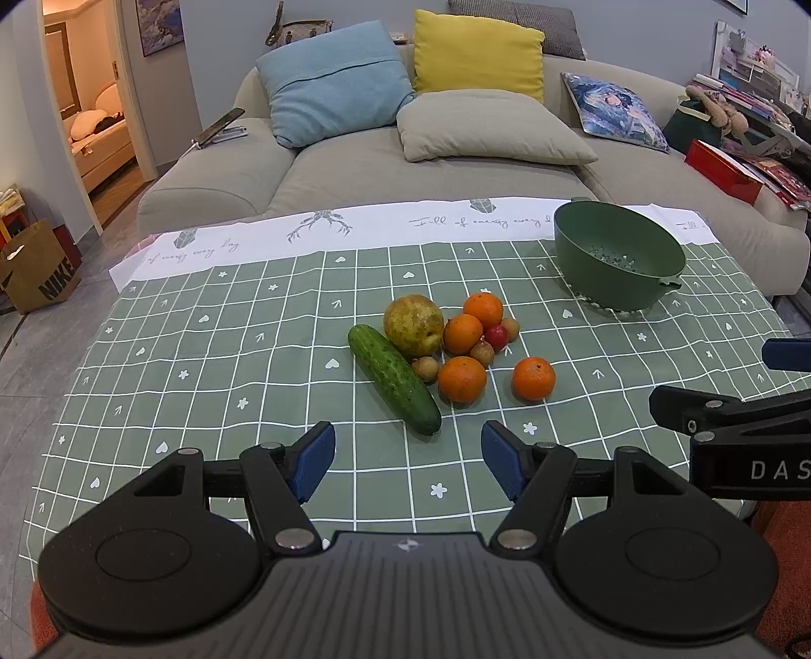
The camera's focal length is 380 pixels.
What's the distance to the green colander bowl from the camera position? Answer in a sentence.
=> I'd estimate 522 mm.
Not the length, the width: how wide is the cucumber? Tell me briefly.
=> Just about 38 mm.
